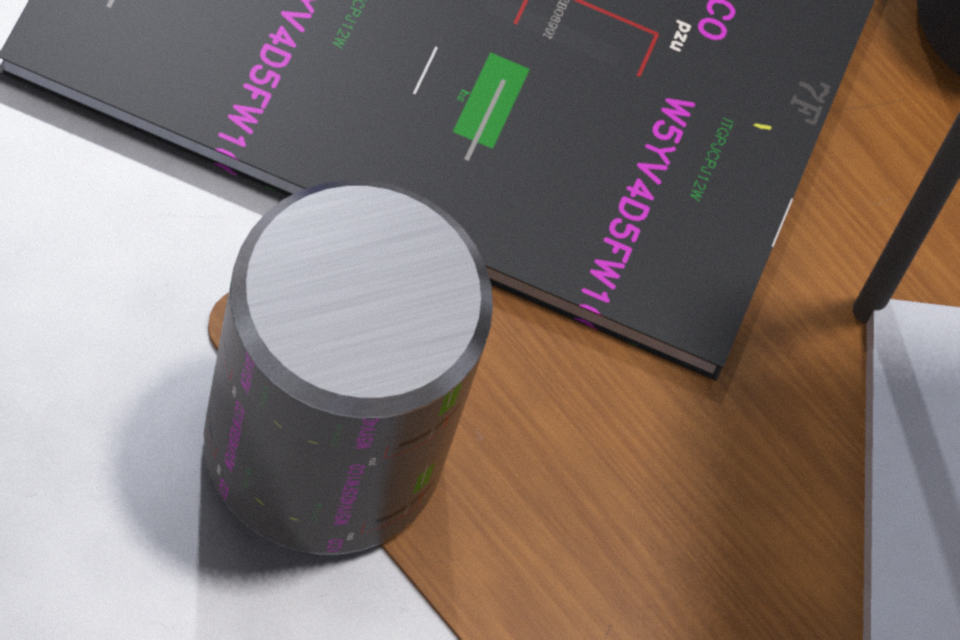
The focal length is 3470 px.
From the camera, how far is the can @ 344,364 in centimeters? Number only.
95.9
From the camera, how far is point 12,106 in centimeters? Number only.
110.6
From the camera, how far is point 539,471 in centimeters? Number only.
107.4
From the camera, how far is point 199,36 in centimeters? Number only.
111.2
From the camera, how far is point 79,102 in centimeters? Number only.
110.6
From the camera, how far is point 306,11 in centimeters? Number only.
112.1
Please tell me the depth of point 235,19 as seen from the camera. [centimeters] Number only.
111.6
